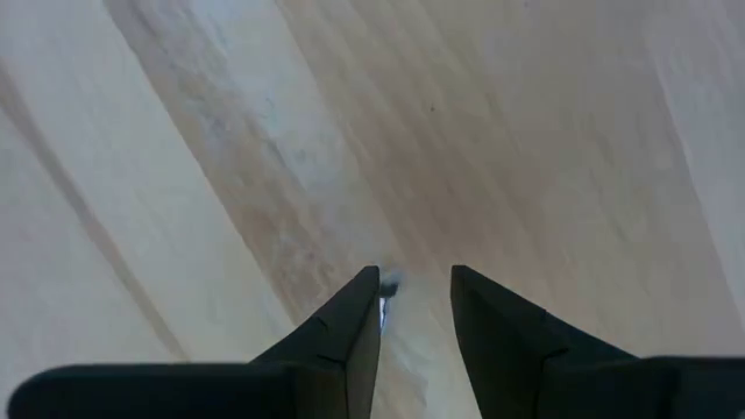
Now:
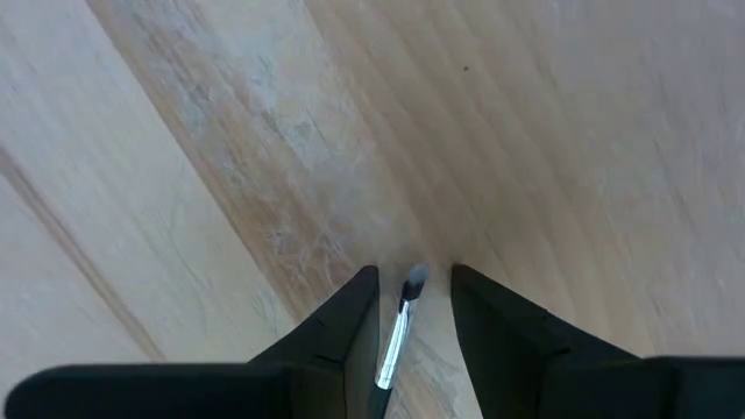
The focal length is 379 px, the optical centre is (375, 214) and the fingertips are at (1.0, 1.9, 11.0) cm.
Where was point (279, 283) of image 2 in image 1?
[278, 283]
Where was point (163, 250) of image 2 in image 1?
[182, 253]
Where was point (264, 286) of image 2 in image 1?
[265, 286]
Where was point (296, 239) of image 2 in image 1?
[292, 245]
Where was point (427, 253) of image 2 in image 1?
[399, 258]
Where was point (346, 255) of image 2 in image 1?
[333, 258]
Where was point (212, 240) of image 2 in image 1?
[226, 244]
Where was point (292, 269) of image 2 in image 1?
[288, 271]
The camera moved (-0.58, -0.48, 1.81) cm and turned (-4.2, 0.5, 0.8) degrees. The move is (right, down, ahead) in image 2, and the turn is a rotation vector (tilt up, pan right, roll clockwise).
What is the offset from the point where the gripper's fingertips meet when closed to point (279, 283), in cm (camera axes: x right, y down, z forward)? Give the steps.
Match in image 1: (278, 283)
Lens distortion: small
With the camera's turn undone = (278, 283) rotated by (4.2, -0.5, -0.8) degrees = (276, 256)
Disparity in y = 256 - 283 = -27 px
Pixels from centre = 256 - 214 = 42 px
Depth = (focal length * move down - pixels from centre * move ahead) / disparity = (379 * (-0.48) - 42 * 1.81) / (-27) = (-181.92 - 76.02) / (-27) = -257.94 / (-27) = 9.6 cm
Right of the camera = (x - centre x) * depth / focal length = (279 - 375) * 9.6 / 379 = -2.4 cm
Down from the camera = (y - centre y) * depth / focal length = (283 - 214) * 9.6 / 379 = 1.7 cm
Offset = (right, down, depth) - fingertips = (-2.4, 1.7, 9.6) - (1.0, 1.9, 11.0) = (-3.4, -0.2, -1.4) cm
Would closing now pinch that exact spot? maybe
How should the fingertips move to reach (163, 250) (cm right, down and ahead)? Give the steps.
Match in image 1: (182, 253)
Lens distortion: small
With the camera's turn undone = (182, 253) rotated by (4.2, -0.5, -0.8) degrees = (179, 228)
Disparity in y = 228 - 250 = -22 px
Pixels from centre = 228 - 214 = 14 px
Depth = (focal length * move down - pixels from centre * move ahead) / disparity = (379 * (-0.48) - 14 * 1.81) / (-22) = (-181.92 - 25.34) / (-22) = -207.26 / (-22) = 9.4 cm
Right of the camera = (x - centre x) * depth / focal length = (163 - 375) * 9.4 / 379 = -5.3 cm
Down from the camera = (y - centre y) * depth / focal length = (250 - 214) * 9.4 / 379 = 0.9 cm
Offset = (right, down, depth) - fingertips = (-5.3, 0.9, 9.4) - (1.0, 1.9, 11.0) = (-6.3, -1.0, -1.6) cm
Would closing now pinch that exact spot? no
